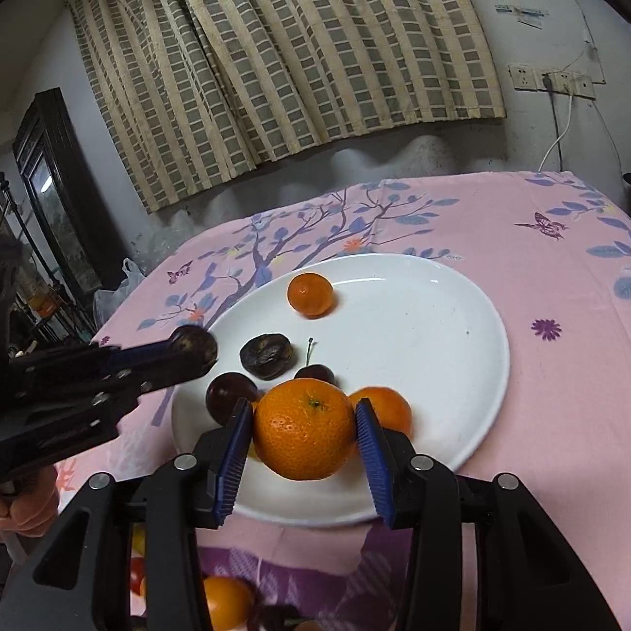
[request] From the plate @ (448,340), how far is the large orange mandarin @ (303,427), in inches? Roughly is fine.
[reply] ~6 in
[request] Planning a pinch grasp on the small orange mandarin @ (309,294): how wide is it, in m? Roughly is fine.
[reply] ~0.05 m
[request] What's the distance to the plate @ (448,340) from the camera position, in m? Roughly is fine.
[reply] ~0.21 m
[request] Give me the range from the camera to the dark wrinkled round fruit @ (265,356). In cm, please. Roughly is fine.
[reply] ~23 cm
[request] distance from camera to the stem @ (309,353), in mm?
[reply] ~257 mm
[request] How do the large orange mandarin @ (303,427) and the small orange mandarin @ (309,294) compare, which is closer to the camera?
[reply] The large orange mandarin
